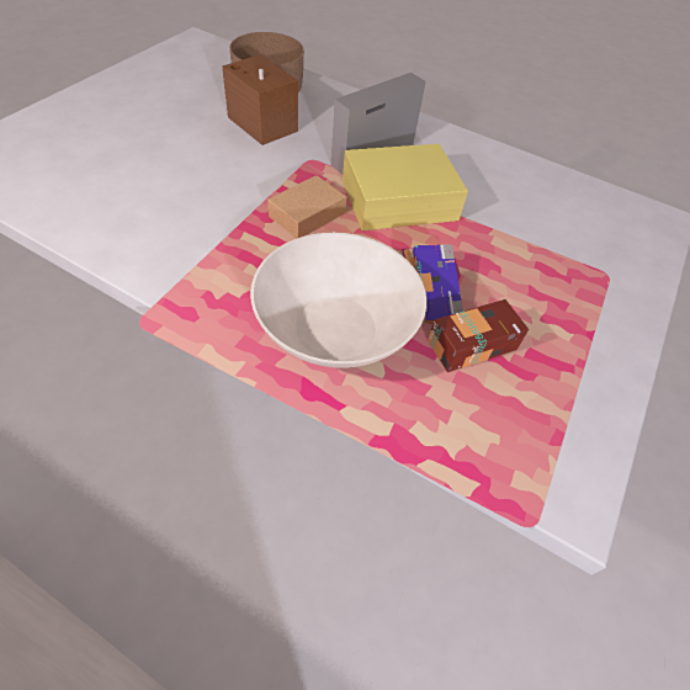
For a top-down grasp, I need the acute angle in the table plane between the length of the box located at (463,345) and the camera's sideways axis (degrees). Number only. 23
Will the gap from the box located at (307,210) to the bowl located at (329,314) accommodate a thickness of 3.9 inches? Nope.
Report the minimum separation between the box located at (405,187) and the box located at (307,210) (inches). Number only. 0.5
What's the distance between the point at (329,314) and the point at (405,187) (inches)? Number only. 8.1
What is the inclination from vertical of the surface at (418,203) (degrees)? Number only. 0
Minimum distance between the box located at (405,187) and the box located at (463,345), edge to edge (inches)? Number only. 6.8
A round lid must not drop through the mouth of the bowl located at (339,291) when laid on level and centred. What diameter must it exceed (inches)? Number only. 6.7
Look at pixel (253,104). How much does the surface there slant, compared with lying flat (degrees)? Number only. 90
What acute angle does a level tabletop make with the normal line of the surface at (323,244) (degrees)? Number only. 25
